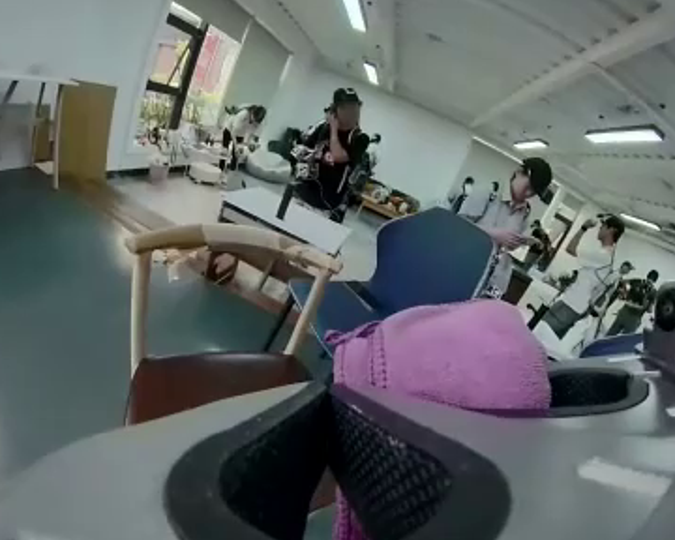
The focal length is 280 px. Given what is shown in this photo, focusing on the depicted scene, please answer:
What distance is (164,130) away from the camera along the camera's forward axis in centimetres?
293.4

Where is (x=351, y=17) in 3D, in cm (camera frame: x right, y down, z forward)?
(19.1, -272.0, 241.8)

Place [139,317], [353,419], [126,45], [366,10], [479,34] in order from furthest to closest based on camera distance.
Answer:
1. [366,10]
2. [479,34]
3. [126,45]
4. [139,317]
5. [353,419]

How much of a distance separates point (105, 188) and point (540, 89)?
4558 millimetres

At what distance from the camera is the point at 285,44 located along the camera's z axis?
159.64 inches

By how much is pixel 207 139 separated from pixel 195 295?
3.605m

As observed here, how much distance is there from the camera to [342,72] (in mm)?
4755

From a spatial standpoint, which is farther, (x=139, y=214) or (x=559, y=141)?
(x=559, y=141)

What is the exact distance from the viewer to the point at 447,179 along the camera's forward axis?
4.944m

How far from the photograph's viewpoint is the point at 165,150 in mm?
3000

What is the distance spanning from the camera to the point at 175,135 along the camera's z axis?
3.106m

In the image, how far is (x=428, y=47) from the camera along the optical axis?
10.142 feet

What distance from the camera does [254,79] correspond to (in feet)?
13.851

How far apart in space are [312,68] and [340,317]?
5686 millimetres

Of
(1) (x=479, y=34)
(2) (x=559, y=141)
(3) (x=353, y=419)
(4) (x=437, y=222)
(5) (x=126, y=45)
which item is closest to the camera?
(3) (x=353, y=419)

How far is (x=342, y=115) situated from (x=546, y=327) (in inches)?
69.18

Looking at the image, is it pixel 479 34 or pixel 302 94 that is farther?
pixel 302 94

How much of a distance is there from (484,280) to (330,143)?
140.5 centimetres

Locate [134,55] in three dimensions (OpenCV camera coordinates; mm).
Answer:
(-1945, -2055, 1907)

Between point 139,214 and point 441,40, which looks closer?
point 139,214

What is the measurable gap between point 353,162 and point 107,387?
177.1 centimetres

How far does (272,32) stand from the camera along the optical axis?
370.9 centimetres

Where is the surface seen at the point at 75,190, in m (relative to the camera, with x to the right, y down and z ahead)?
(-1.913, -0.559, 1.557)
